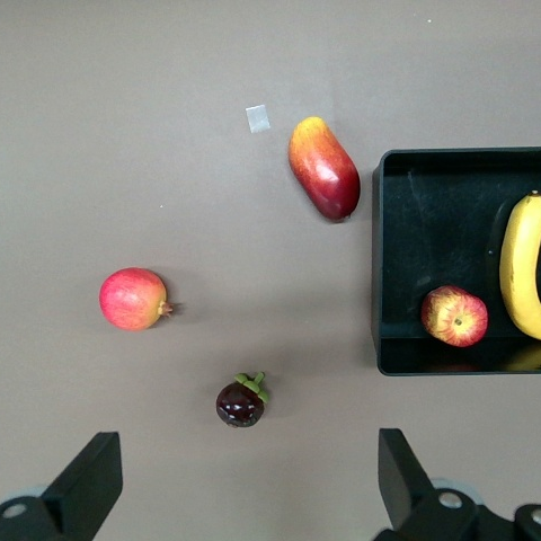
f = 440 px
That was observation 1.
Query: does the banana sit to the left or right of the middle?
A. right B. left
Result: A
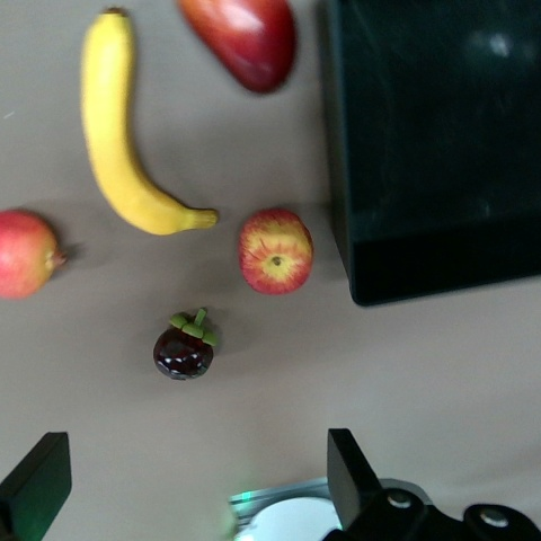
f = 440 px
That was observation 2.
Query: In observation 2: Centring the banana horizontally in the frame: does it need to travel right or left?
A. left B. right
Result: B
